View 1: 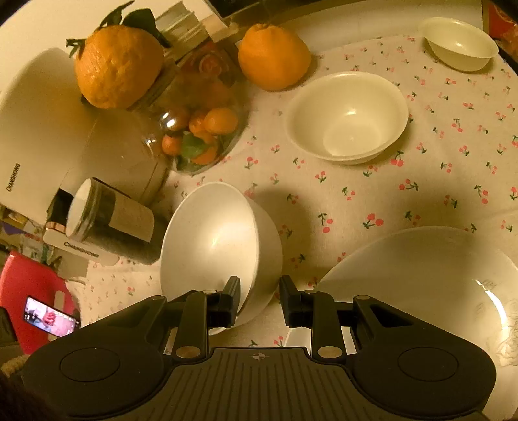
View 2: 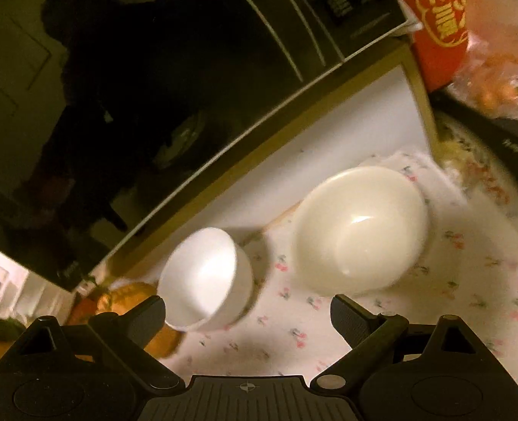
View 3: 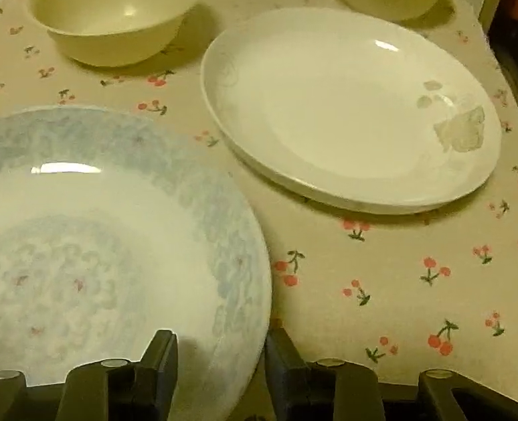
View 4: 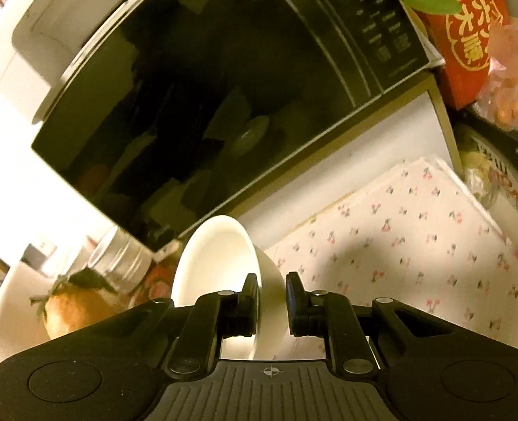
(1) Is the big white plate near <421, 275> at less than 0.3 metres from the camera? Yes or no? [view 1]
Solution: yes
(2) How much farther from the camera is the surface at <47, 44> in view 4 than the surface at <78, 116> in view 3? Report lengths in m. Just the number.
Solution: 0.038
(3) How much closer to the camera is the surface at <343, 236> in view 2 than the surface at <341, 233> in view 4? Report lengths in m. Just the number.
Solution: 0.123
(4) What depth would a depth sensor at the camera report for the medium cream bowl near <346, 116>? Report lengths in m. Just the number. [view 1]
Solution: 0.228
